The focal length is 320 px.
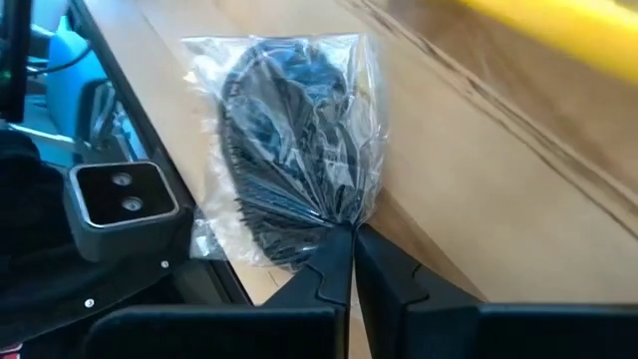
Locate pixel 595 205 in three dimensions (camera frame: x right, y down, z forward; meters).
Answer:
(0.064, 0.006, 0.076)

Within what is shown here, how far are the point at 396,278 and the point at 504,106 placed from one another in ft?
0.183

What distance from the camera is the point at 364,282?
0.085 meters

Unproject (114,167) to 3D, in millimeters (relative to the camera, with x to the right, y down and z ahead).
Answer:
(-116, -7, 176)

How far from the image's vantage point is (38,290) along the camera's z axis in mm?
440

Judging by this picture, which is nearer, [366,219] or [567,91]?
[567,91]

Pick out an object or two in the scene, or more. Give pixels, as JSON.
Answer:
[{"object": "clear-wrapped dark comb packet", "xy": [291, 150]}]

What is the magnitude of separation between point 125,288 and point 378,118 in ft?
1.785

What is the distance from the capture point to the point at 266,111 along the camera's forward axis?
0.125 metres

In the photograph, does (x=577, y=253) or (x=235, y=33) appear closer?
(x=577, y=253)

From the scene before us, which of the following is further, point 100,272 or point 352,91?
point 100,272

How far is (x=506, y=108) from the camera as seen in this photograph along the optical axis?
0.086 meters

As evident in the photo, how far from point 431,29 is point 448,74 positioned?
0.015 meters

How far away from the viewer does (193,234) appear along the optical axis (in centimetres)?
18.2

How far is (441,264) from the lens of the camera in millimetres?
100

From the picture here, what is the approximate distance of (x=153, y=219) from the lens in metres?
0.165

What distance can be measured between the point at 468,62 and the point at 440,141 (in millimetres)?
23

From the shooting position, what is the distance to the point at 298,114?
0.392 ft
